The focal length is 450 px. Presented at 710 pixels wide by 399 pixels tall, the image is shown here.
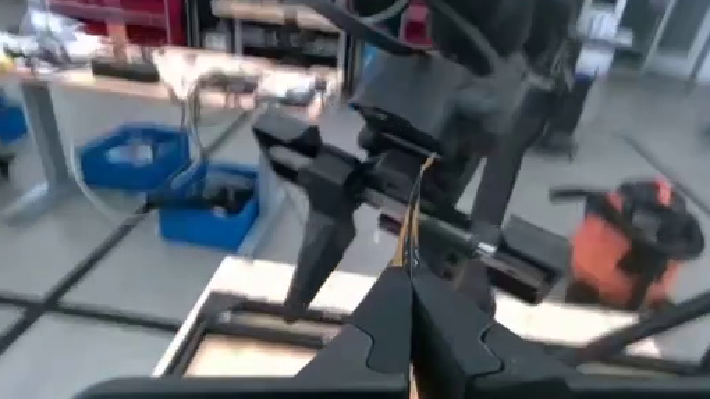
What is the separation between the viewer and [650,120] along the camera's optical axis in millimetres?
5255

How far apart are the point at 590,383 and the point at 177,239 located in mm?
2380

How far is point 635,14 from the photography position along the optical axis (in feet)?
14.384

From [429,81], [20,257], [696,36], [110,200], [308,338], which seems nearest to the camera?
[429,81]

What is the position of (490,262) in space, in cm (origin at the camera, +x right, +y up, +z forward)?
(6.9, -3.2, 22.5)

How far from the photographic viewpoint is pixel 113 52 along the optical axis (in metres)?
2.152

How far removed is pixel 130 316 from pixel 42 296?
1.262 ft

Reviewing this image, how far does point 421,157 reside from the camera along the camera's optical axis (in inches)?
9.37

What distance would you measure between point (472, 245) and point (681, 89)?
19.283 ft

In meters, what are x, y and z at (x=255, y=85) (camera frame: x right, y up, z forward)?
(-0.435, 0.499, 2.003)

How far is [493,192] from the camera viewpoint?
0.565 m

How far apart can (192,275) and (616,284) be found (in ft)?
6.420

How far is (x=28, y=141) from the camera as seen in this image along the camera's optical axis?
3.068m

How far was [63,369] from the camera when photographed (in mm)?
1546

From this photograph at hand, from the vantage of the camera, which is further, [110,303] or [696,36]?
[696,36]

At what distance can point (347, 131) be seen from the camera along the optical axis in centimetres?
393.4

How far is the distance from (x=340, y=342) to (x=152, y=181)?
275.1cm

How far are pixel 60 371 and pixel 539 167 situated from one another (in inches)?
134.69

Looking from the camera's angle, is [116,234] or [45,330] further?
[116,234]

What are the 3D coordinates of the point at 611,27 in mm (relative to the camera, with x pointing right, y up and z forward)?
(2313, 1553, 4000)

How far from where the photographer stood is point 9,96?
121.53 inches

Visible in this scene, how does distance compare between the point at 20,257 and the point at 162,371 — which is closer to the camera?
the point at 162,371

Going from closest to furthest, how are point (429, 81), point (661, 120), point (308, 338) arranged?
point (429, 81)
point (308, 338)
point (661, 120)
